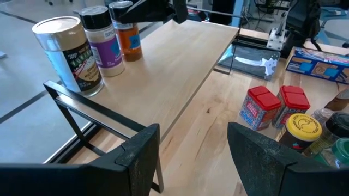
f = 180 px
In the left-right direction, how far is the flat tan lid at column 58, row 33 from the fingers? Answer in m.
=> 0.155 meters left
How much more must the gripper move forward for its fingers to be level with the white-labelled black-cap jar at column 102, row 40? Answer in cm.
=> 19.9 centimeters
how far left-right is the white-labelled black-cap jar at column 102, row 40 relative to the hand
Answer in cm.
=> 12.9 centimeters left
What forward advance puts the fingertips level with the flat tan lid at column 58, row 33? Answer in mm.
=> 133 millimeters
